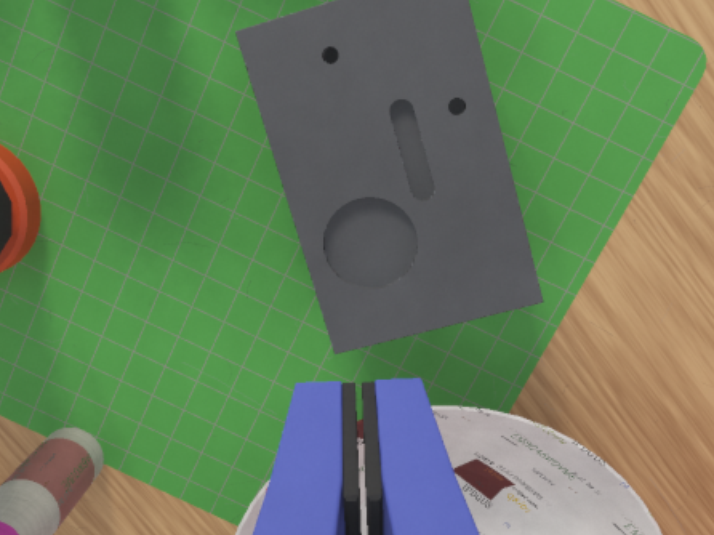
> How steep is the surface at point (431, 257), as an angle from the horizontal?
About 0°.
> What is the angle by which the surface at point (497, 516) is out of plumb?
About 90°.
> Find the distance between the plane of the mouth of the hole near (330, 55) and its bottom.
About 1.2 cm.
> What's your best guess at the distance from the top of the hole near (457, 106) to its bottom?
About 0.7 cm.
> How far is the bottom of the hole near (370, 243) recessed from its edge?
About 0.4 cm.
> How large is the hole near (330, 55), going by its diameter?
About 0.8 cm.
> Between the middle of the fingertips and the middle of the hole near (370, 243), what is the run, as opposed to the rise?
About 3.9 cm.
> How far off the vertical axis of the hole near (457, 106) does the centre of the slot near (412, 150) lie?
About 3.1 cm.
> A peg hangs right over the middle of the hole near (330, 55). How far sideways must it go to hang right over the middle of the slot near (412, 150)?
About 6.2 cm.
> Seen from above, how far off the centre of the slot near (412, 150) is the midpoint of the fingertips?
About 1.5 cm.
